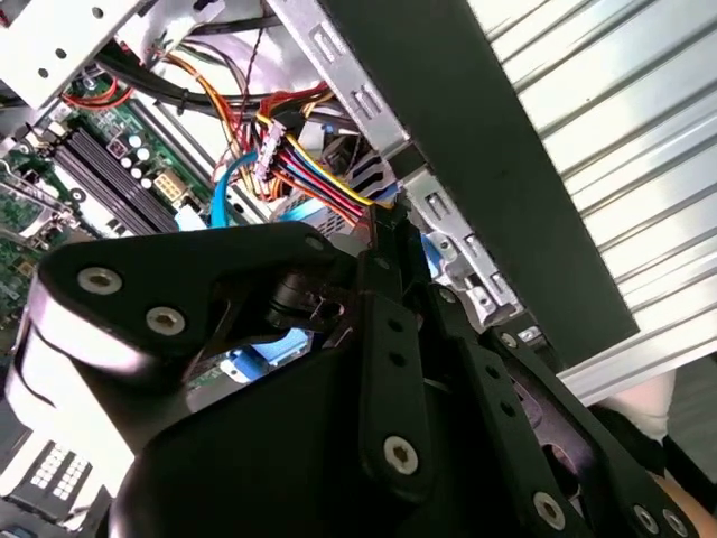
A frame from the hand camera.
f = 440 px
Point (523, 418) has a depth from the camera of 8.5 centimetres.
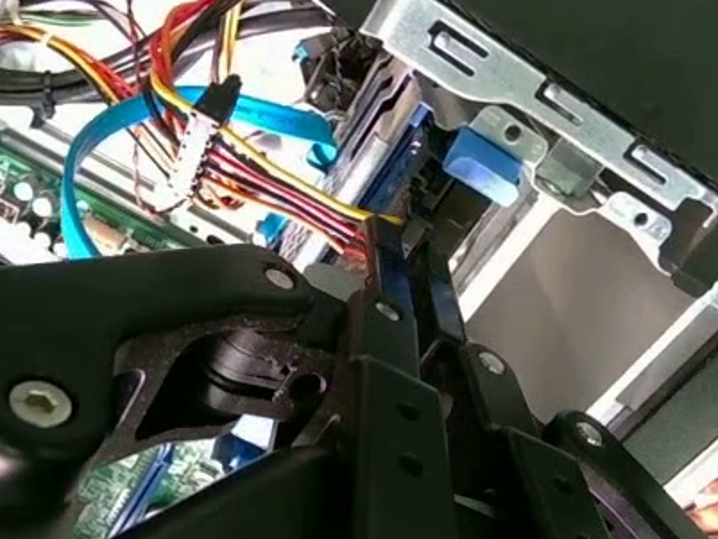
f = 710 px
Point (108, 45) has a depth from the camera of 28.0 centimetres.
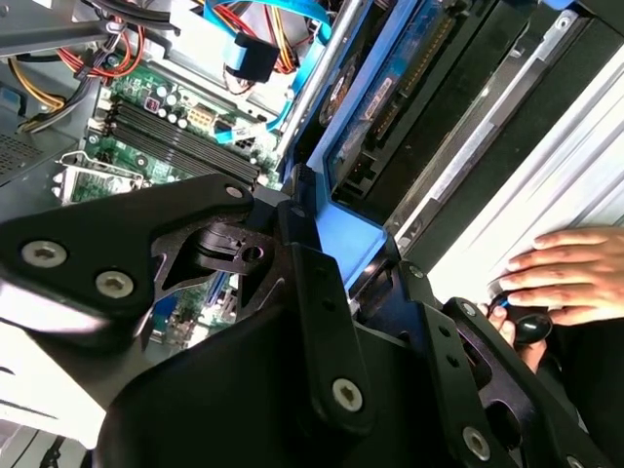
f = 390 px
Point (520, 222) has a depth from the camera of 39.6 centimetres.
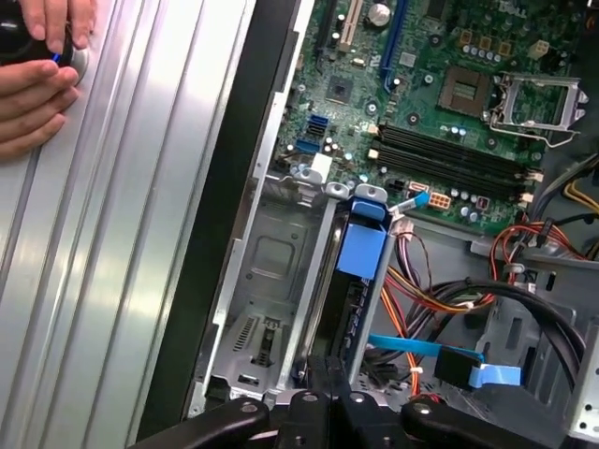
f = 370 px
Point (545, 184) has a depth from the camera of 34.4 centimetres.
